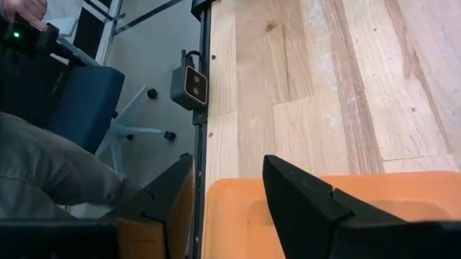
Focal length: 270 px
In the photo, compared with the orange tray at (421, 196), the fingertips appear higher.
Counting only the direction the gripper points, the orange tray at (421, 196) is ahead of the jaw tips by 7.8cm.
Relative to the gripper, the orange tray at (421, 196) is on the right.
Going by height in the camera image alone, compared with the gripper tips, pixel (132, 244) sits lower.
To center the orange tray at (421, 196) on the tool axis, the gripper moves 16.2cm to the right and 7.4cm down.
